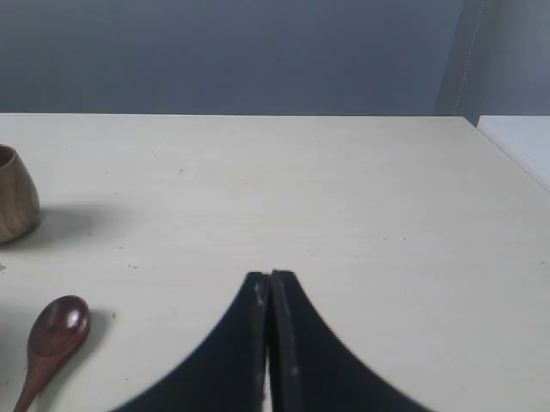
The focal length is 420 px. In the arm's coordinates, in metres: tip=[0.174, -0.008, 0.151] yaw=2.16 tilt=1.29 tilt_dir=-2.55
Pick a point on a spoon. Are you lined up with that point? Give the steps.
Spoon: at (60, 330)
Where the gripper would land, going straight down: below the image
Offset right in the image ≈ -0.149 m
Offset up in the image ≈ 0.109 m
Image right, in the arm's axes = (cos(yaw), sin(yaw)) = (cos(2.16), sin(2.16)) = (-0.556, 0.831)
Image up, in the arm's axes = (-sin(yaw), cos(yaw)) = (-0.831, -0.556)
Move = offset right · image right + offset up · image up = -0.149 · (-0.556, 0.831) + 0.109 · (-0.831, -0.556) = (-0.008, -0.184) m
New position = tip + move = (0.174, -0.008) + (-0.008, -0.184) = (0.166, -0.192) m
Distance to move = √((-0.008)² + (-0.184)²) = 0.184 m
Lined up (within 0.02 m)? 0.184 ≥ 0.02, so no
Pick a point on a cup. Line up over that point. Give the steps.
Cup: at (20, 206)
Where the gripper would land, going straight down: below the image
Offset right in the image ≈ -0.227 m
Offset up in the image ≈ 0.226 m
Image right, in the arm's axes = (cos(yaw), sin(yaw)) = (cos(2.16), sin(2.16)) = (-0.556, 0.831)
Image up, in the arm's axes = (-sin(yaw), cos(yaw)) = (-0.831, -0.556)
Move = offset right · image right + offset up · image up = -0.227 · (-0.556, 0.831) + 0.226 · (-0.831, -0.556) = (-0.062, -0.314) m
New position = tip + move = (0.174, -0.008) + (-0.062, -0.314) = (0.112, -0.322) m
Distance to move = √((-0.062)² + (-0.314)²) = 0.320 m
Lined up before moving (within 0.02 m)? 0.320 ≥ 0.02, so no
